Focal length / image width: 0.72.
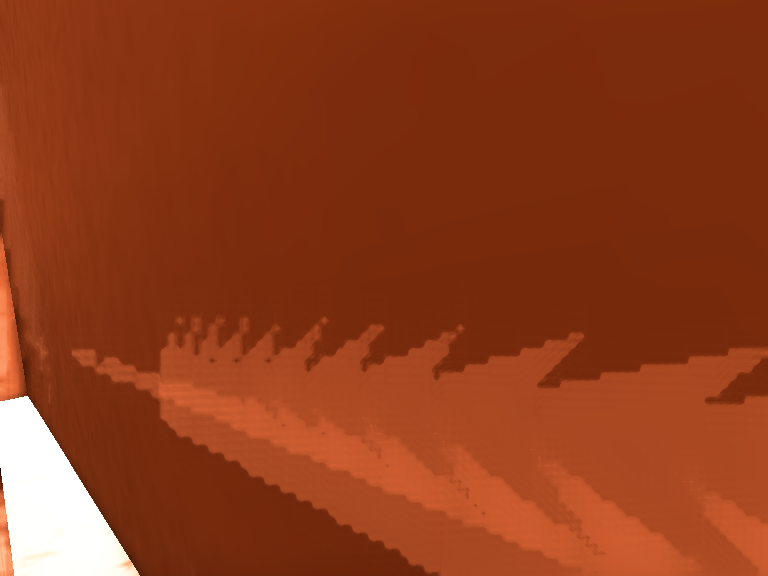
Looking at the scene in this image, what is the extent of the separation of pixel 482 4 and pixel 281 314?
0.529ft

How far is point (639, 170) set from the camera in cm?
11.4

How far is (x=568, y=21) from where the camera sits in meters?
0.122

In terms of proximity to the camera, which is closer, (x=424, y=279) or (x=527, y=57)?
(x=527, y=57)

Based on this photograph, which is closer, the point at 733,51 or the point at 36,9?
the point at 733,51

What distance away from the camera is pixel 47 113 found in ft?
2.556

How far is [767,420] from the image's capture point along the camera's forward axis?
0.101m

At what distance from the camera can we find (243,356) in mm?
303

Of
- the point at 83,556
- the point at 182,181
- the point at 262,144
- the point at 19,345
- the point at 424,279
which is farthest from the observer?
the point at 19,345

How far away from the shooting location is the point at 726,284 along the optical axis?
0.103m

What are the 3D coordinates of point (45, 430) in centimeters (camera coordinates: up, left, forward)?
(-39.7, 94.4, 155.5)

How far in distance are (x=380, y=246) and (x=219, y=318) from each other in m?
0.170

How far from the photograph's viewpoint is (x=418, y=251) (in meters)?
0.173

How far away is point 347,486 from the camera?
229mm

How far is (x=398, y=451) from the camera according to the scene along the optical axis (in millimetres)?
196

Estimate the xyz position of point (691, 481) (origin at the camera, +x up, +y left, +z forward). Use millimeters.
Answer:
(-39, -63, 114)

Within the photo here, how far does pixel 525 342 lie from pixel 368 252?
0.234ft

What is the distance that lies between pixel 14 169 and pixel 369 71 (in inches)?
58.38

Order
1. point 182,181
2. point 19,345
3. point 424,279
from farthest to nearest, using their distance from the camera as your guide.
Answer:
1. point 19,345
2. point 182,181
3. point 424,279

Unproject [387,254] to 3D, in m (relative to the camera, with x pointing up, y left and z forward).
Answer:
(0.011, -0.001, 0.186)

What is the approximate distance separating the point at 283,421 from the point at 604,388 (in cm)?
18.1

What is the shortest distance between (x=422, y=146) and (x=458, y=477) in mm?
101
